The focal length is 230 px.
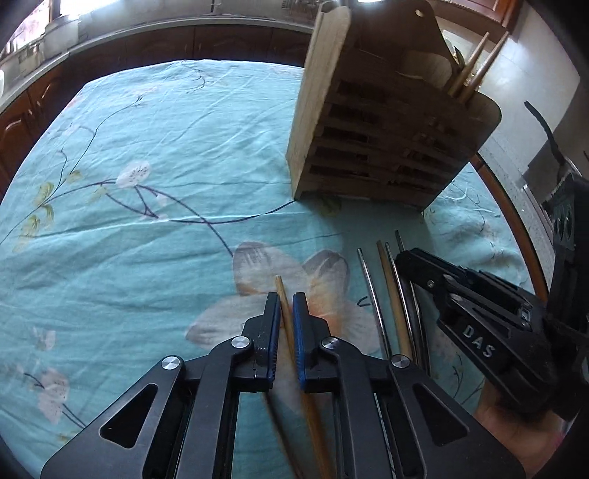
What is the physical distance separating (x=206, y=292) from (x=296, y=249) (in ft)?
0.203

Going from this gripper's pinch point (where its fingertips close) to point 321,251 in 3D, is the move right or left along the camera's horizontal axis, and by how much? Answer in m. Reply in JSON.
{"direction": "right", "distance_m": 0.025}

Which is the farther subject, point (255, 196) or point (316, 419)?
point (255, 196)

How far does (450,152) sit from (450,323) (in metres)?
0.125

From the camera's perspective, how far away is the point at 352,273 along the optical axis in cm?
14.6

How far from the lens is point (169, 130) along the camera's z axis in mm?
184

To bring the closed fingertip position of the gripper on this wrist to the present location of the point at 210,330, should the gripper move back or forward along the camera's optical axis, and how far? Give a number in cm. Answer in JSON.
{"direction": "back", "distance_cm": 2.1}

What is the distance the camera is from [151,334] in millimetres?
100

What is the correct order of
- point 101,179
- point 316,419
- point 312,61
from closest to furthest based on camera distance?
1. point 316,419
2. point 312,61
3. point 101,179

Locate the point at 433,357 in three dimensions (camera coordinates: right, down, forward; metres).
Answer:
(0.110, 0.085, 0.124)

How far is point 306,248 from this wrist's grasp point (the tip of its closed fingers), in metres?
0.038

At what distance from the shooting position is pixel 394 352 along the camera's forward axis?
12.2 centimetres

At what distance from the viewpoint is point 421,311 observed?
0.142 m

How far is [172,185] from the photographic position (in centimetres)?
15.1

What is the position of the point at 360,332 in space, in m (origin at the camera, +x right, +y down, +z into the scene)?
(0.047, 0.055, 0.126)

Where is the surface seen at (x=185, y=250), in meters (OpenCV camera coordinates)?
(-0.060, 0.005, 0.130)

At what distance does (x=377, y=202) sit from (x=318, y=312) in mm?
114

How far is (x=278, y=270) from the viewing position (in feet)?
0.448

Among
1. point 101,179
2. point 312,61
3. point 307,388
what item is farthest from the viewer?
point 101,179

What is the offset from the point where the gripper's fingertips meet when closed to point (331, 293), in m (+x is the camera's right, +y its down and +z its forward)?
(0.030, -0.003, 0.005)

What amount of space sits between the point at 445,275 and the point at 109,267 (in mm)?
208

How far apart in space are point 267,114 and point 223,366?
24.4 cm

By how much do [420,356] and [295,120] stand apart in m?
0.200

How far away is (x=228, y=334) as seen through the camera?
0.364 ft

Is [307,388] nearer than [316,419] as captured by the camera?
Yes

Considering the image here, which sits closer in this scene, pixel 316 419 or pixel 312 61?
pixel 316 419

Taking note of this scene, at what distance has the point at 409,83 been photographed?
0.088 metres
